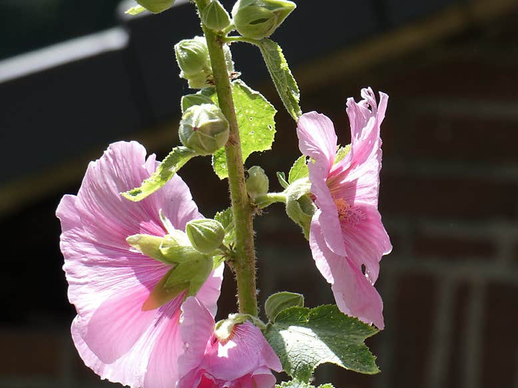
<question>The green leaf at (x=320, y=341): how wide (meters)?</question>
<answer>around 0.041 m</answer>
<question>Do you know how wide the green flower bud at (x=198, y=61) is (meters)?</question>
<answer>around 0.017 m</answer>
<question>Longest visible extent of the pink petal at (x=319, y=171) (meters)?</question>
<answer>around 0.057 m</answer>
